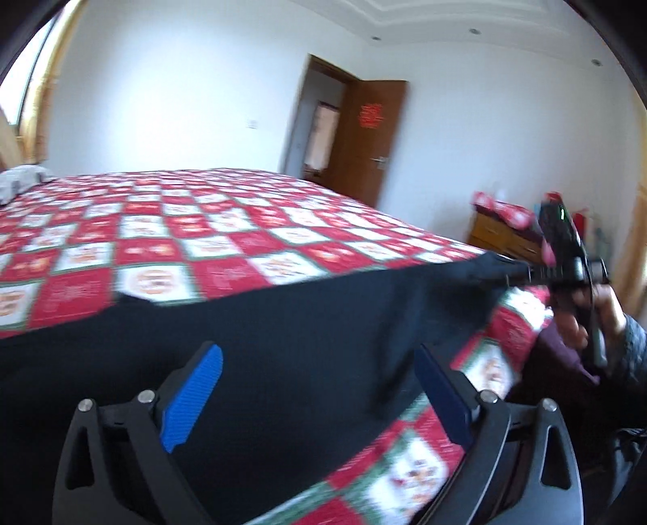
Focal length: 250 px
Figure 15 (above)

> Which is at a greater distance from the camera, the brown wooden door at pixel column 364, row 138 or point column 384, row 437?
brown wooden door at pixel column 364, row 138
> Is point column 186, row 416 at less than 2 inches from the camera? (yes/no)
No.
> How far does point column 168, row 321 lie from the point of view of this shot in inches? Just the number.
6.0
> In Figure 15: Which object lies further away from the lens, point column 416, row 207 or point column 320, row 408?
point column 416, row 207
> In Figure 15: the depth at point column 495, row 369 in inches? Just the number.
8.6
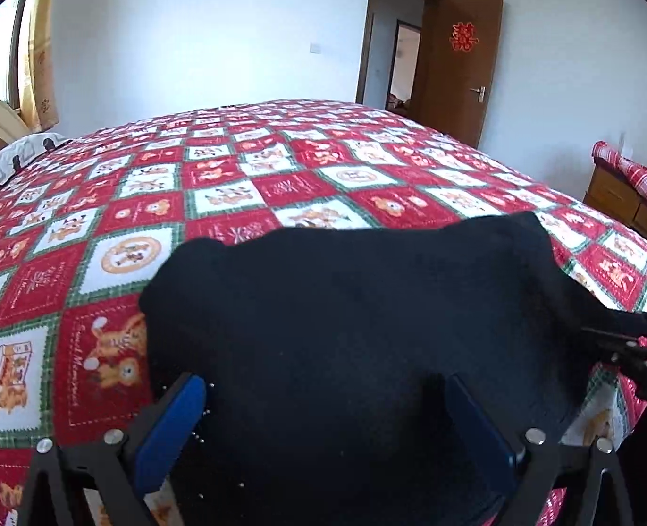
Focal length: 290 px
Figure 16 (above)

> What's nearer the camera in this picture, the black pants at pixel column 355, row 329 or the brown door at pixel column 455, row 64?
black pants
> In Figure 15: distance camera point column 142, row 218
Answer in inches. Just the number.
15.2
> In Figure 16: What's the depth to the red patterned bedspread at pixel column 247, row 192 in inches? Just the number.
13.3
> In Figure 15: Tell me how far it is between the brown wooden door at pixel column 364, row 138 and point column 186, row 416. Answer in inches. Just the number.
121.7
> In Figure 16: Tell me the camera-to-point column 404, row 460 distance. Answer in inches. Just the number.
3.5
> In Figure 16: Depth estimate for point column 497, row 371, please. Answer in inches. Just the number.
4.7
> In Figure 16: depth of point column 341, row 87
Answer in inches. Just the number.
88.5
